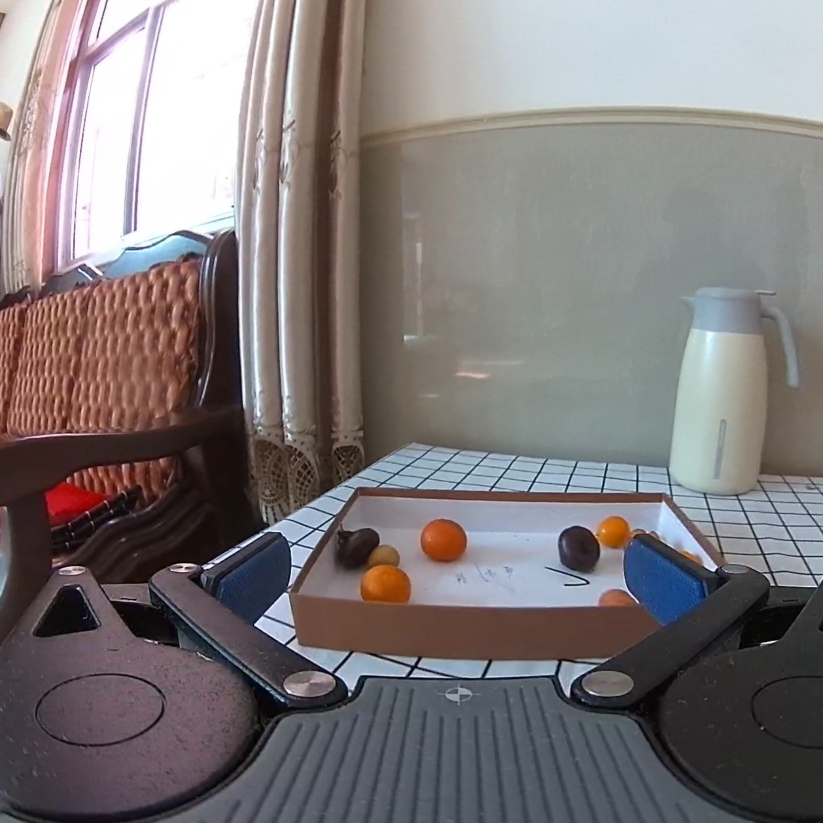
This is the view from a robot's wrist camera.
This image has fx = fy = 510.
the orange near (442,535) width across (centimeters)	4.3
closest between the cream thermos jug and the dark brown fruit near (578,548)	dark brown fruit
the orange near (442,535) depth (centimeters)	46.0
